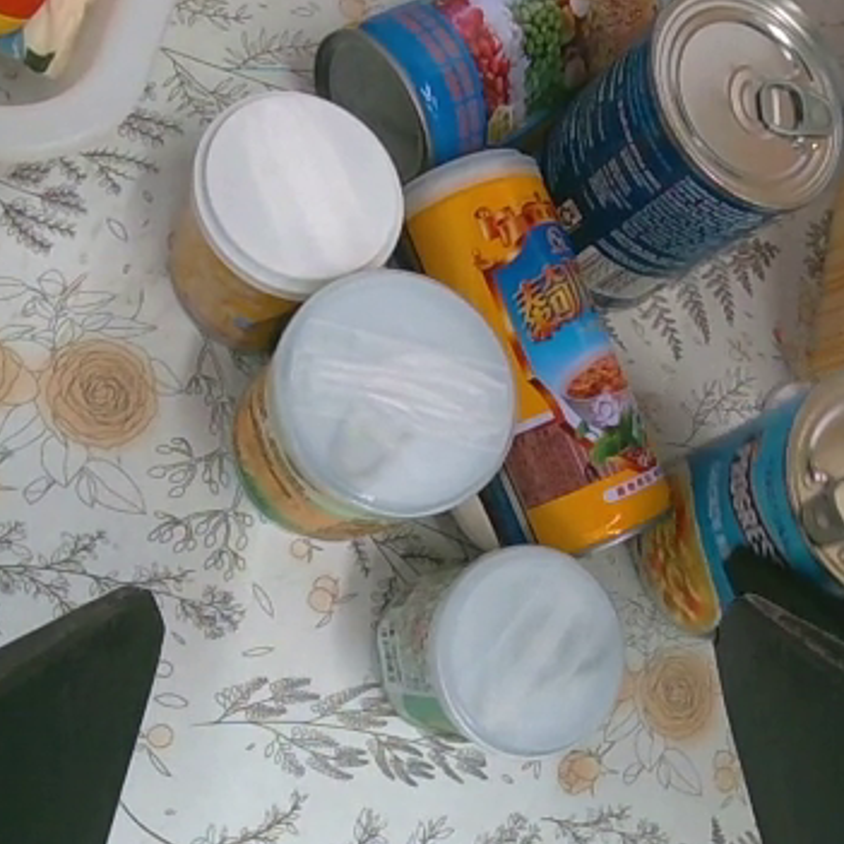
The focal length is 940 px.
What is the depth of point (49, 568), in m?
0.31
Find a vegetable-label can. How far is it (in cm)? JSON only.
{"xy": [494, 54], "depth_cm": 33.1}
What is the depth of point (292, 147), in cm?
28.6
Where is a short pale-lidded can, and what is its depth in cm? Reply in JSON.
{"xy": [518, 643], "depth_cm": 29.7}
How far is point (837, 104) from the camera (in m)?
0.33
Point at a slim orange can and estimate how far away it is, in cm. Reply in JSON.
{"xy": [554, 352], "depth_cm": 32.5}
